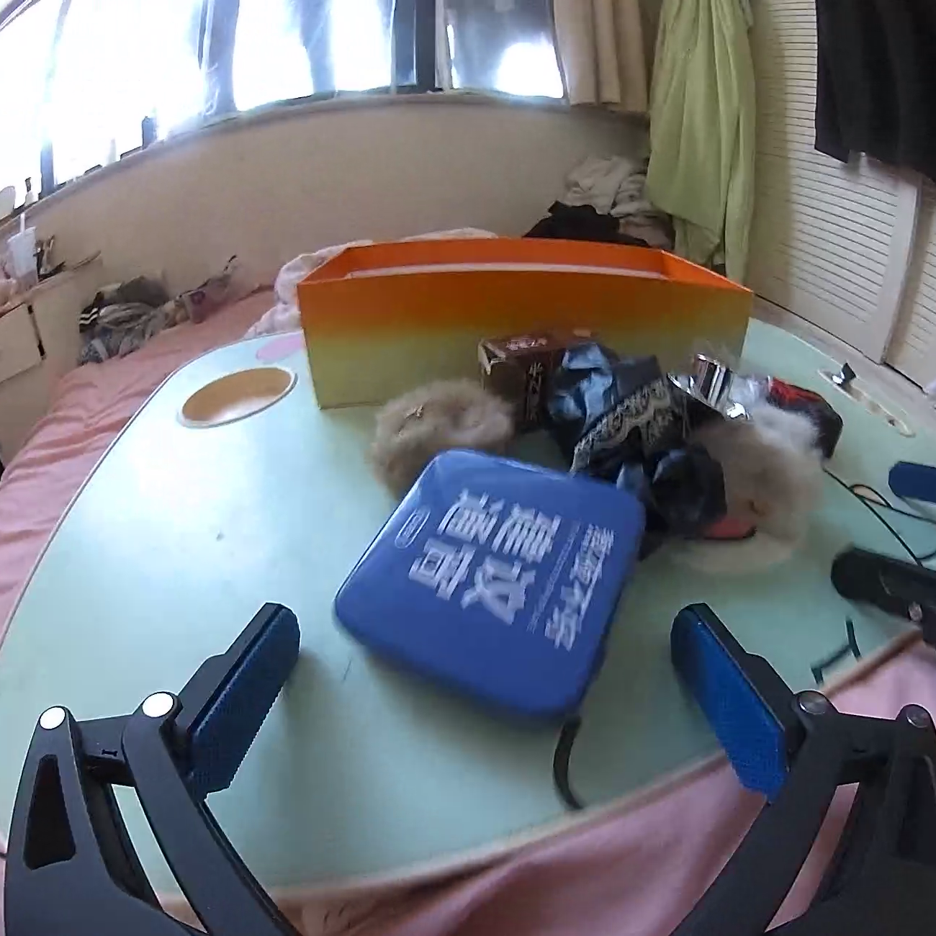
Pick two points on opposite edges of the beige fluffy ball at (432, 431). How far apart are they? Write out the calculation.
Real span ≈ 5.3 cm
Edges: (370, 460), (503, 399)
Apparent span = √((503 - 370)² + (460 - 399)²) = 146 px
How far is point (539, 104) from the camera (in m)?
1.006
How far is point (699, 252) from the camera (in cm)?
101.7
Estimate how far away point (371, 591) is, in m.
0.102
